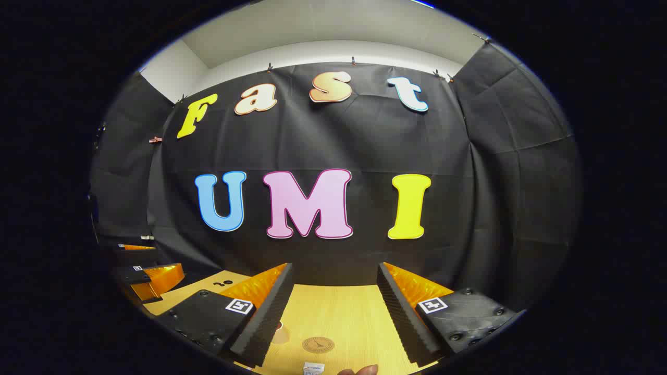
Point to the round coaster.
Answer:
(318, 344)

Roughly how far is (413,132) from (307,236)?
654 millimetres

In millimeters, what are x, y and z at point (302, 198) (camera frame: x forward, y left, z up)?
(636, 121, -27)

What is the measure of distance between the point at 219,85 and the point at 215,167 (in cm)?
58.8

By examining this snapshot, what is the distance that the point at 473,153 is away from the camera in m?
0.575

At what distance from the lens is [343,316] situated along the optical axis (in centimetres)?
42.6

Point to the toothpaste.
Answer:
(313, 367)

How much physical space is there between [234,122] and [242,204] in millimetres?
438

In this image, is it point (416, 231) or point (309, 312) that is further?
point (416, 231)

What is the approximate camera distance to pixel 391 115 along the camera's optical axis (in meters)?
0.595

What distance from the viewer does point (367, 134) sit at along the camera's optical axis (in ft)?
1.978

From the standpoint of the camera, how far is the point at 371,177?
0.616m

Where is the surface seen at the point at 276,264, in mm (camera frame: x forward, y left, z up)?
(679, 267, -378)

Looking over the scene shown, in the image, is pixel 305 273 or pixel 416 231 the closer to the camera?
pixel 416 231

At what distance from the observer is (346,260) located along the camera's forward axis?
645 millimetres

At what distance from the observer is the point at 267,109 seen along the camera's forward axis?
61.1cm

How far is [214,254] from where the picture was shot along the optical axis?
680 mm

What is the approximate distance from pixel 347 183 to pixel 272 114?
462mm
